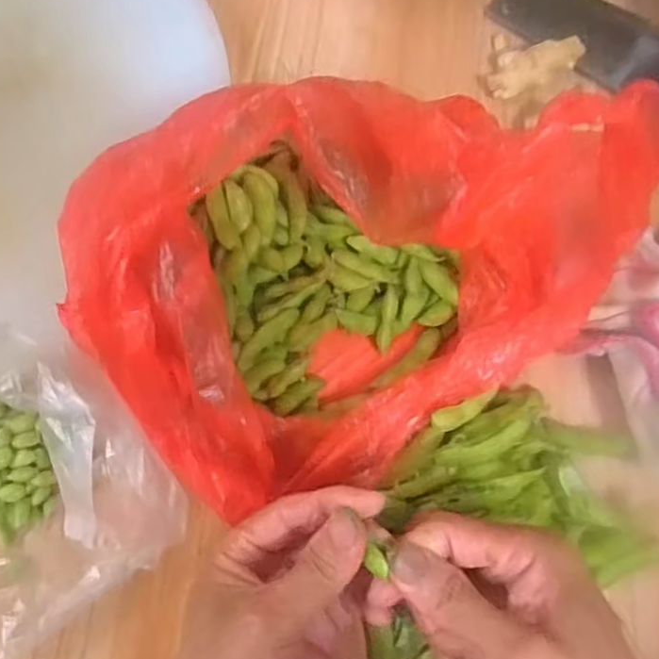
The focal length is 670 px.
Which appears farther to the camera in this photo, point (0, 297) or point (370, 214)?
point (0, 297)

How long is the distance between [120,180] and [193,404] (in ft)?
0.390

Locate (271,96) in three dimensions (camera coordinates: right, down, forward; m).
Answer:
(-0.031, -0.115, 0.334)

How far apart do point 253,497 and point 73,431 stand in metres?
0.106

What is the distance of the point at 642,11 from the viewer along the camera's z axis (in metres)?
0.561

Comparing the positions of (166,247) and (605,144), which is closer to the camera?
(605,144)

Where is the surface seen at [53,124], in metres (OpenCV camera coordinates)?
(-0.191, -0.140, 0.437)

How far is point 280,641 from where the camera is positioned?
273 millimetres

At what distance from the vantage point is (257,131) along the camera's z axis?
33.8 centimetres

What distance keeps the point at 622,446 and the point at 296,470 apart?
0.625 feet

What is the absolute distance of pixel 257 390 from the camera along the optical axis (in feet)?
1.268

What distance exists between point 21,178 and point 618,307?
38.0 centimetres

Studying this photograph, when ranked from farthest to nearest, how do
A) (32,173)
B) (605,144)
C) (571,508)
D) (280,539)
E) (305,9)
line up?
(305,9) > (32,173) > (571,508) > (280,539) > (605,144)

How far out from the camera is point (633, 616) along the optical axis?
38.3cm

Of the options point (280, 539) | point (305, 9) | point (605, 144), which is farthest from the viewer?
point (305, 9)

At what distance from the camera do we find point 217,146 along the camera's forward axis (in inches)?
13.07

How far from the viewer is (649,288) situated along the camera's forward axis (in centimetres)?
41.8

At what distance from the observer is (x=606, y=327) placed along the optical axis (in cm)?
41.4

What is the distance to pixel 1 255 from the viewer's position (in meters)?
0.410

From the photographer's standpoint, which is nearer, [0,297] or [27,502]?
[27,502]

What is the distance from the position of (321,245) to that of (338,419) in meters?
0.110

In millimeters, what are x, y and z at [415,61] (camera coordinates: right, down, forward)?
(58, -196, 517)

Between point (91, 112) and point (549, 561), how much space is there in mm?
385
